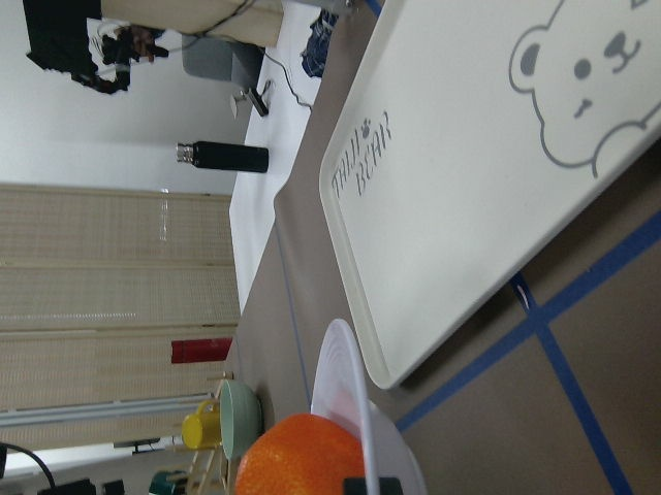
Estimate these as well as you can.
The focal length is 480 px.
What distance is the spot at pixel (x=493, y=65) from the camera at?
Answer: 11.8 inches
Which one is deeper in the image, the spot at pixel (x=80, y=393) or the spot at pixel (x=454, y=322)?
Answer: The spot at pixel (x=80, y=393)
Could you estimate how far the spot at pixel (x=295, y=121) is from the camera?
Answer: 40.7 inches
